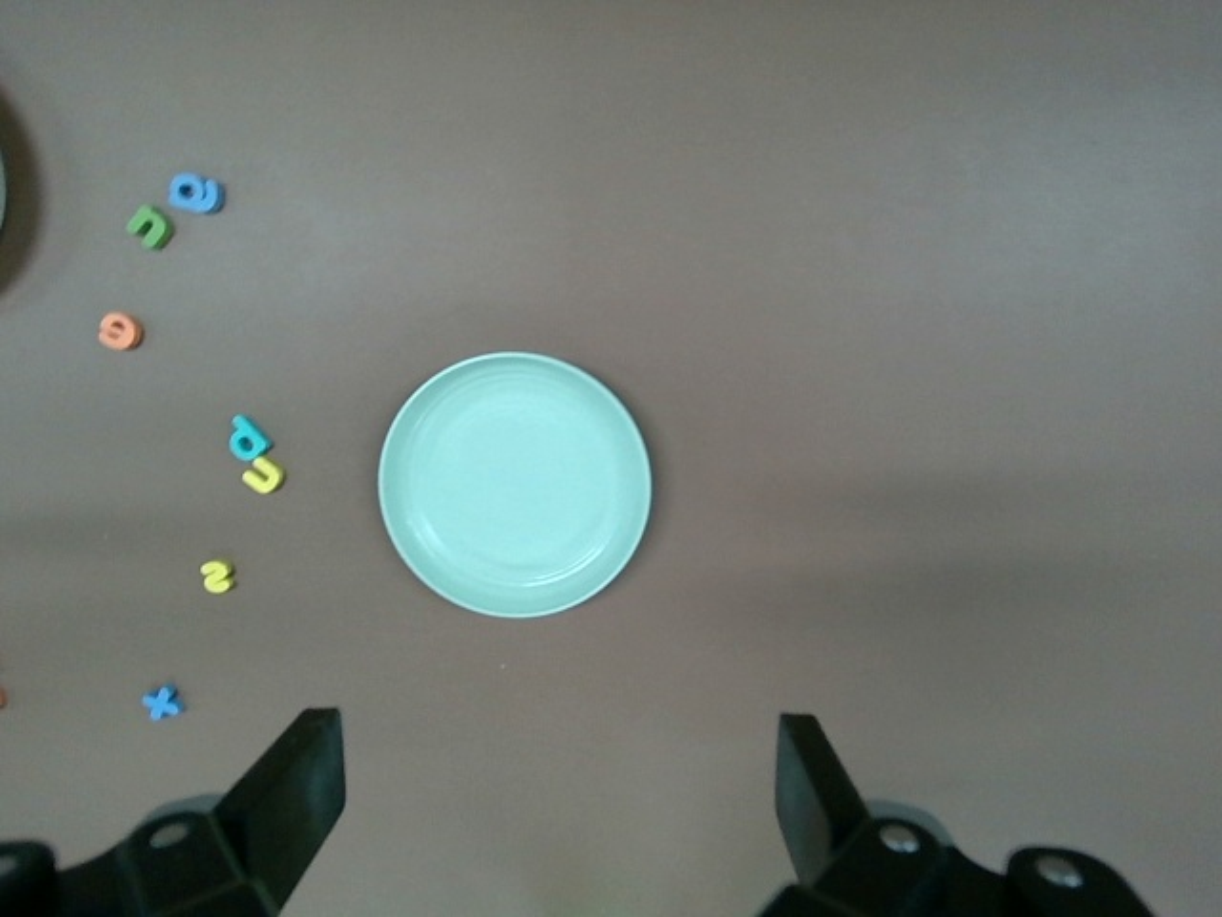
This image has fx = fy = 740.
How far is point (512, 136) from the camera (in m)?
0.520
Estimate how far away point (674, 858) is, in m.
0.620
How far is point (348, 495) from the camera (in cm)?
56.8
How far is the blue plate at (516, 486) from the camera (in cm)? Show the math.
Physical size ~ 19.9 cm
Opposite edges: (379, 485), (650, 485)
Size in pixels = 650 - 379 = 271 px
Distance from the camera = focal length * physical size / size in pixels = 740 * 19.9 / 271 = 54.3 cm
